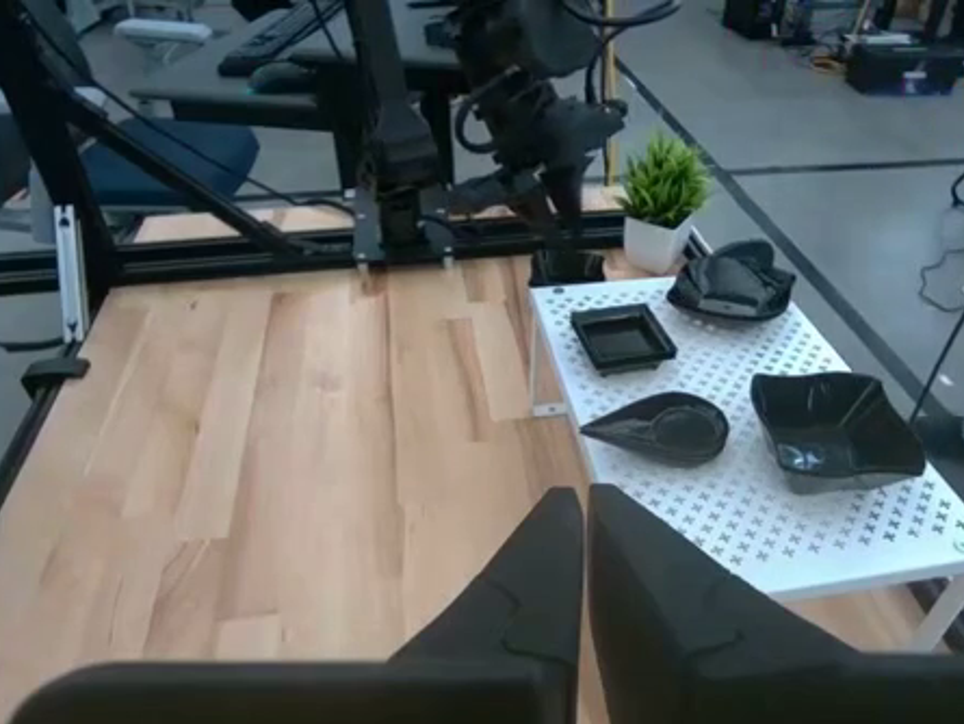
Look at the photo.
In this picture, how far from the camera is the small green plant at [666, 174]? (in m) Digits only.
0.810

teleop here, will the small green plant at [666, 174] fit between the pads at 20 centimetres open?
Yes.

